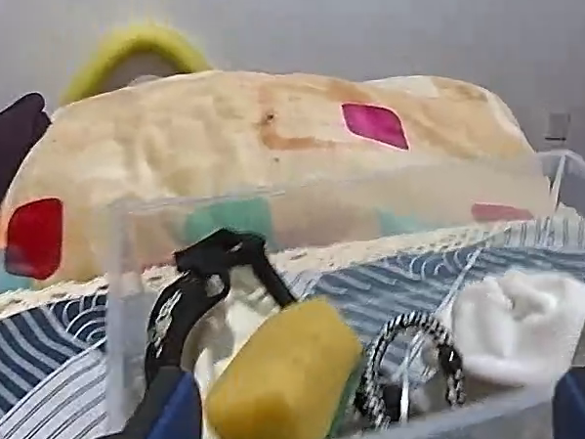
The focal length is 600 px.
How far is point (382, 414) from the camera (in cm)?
21.5
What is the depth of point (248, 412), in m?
0.170
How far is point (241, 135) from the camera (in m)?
0.716
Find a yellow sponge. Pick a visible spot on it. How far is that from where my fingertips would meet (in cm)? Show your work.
Where the fingertips would meet: at (379, 379), depth ≈ 13.1 cm
Yellow sponge: at (278, 395), depth ≈ 16.8 cm
Ahead = object depth - fingertip depth = 16.8 - 13.1 = 3.7 cm
Right of the fingertips ≈ -2.9 cm
Down from the fingertips ≈ 1.5 cm
Distance = √(ahead² + right² + down²) = √(3.7² + (-2.9)² + 1.5²) = 4.9 cm
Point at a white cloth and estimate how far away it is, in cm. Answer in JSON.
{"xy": [517, 325], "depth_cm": 22.2}
